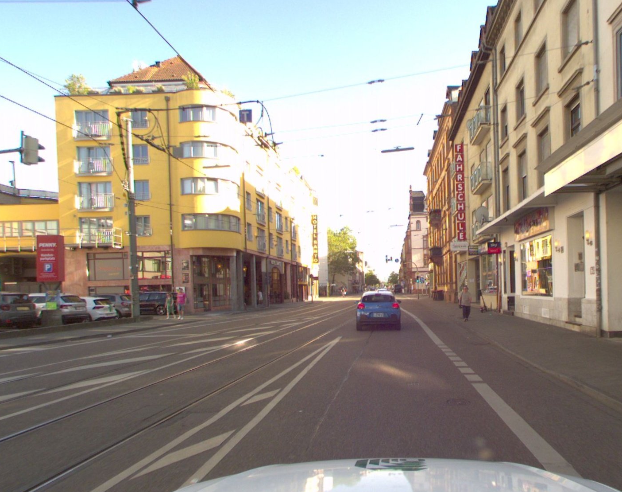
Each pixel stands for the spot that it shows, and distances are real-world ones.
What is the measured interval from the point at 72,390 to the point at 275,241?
1617 inches

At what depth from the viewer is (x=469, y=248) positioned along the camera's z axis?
24.7 meters

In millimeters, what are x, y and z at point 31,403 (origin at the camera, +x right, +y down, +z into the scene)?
(-3926, 2265, 6748)

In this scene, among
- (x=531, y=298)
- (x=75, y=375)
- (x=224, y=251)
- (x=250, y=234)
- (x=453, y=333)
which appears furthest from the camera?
(x=250, y=234)

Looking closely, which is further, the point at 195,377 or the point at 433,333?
the point at 433,333

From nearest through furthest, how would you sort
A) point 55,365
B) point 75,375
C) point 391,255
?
point 75,375 < point 55,365 < point 391,255

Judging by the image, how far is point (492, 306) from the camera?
21382mm

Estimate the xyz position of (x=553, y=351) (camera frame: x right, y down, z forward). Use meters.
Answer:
(5.47, 2.31, 8.75)

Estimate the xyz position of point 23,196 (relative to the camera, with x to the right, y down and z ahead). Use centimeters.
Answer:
(-2520, -401, 4455)

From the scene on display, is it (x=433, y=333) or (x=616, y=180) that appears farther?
(x=433, y=333)

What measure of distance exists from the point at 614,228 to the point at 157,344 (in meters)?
13.2

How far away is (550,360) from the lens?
789cm

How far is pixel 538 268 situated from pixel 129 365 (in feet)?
49.1

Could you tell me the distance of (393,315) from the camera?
15028 millimetres

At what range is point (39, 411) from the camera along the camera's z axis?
625cm

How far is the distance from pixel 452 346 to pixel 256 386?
5919mm

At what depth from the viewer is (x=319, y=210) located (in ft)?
253

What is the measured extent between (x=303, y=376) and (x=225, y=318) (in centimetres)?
2031

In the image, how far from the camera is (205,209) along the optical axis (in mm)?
35127

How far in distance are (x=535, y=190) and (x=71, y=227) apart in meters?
35.4

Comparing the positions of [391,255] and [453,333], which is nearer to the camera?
[453,333]

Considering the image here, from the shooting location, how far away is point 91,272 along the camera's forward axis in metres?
36.8

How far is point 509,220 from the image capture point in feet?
56.8
